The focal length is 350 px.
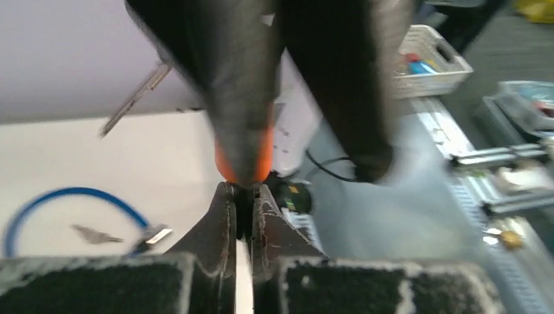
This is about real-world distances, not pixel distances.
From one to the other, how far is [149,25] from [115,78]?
0.710m

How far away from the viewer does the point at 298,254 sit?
0.077m

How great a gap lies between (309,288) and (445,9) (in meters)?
1.566

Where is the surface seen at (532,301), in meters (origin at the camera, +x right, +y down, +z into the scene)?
(0.456, 0.258, 0.673)

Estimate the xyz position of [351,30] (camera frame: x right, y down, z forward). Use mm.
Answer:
(16, -27, 77)

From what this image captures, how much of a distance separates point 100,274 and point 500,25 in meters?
3.678

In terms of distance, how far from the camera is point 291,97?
465 millimetres

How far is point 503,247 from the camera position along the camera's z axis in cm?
72.7

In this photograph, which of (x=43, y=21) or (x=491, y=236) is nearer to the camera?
(x=43, y=21)

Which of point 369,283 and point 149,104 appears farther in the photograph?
point 149,104

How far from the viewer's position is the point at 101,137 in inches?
26.78

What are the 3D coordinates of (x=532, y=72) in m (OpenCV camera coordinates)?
(1.843, -0.617, 2.674)

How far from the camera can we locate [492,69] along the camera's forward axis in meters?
2.590

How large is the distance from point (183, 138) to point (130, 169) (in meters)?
0.123

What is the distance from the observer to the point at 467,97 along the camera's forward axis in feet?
7.644

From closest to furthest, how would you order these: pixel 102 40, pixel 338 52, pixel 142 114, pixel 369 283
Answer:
pixel 369 283, pixel 338 52, pixel 102 40, pixel 142 114

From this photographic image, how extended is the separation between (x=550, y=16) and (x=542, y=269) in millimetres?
3409

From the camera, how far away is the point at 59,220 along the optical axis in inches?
22.42

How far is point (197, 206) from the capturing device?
0.641m

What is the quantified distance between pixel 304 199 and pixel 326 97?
611mm

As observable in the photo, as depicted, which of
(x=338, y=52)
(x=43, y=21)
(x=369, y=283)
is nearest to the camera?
(x=369, y=283)

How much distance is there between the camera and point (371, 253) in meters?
0.660

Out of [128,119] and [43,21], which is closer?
[43,21]
